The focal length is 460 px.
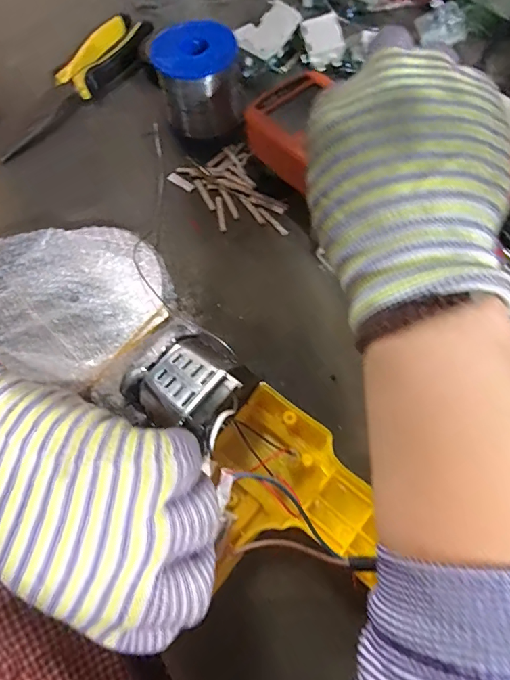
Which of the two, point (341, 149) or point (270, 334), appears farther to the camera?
point (270, 334)

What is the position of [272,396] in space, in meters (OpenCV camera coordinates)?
(0.010, 0.033, 0.271)

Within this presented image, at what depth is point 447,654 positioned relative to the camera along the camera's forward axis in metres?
0.132

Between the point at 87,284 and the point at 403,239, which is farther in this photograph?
the point at 87,284

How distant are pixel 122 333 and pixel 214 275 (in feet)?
0.273

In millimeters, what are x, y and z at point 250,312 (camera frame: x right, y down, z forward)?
(-3, -19, 314)

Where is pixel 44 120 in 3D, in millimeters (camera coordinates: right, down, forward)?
(-181, -189, 384)

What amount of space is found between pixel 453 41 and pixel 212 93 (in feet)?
0.763

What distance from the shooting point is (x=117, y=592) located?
157 mm

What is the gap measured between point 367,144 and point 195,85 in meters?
0.217

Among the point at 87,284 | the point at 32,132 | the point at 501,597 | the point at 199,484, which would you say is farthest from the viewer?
the point at 32,132

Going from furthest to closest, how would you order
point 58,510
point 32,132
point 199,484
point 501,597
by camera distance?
point 32,132 → point 199,484 → point 58,510 → point 501,597

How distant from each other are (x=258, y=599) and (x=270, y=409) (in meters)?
0.099

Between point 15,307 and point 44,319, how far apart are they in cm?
2.7

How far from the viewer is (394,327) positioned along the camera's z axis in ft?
0.560

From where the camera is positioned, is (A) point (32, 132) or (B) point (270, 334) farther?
(A) point (32, 132)

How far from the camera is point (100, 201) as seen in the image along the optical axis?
1.145 ft

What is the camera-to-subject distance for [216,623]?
247 mm

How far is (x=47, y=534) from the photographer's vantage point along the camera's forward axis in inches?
6.12

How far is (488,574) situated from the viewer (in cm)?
13.3

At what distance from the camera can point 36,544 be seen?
15.6 centimetres

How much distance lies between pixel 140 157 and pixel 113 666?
34.6cm

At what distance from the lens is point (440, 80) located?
0.611ft
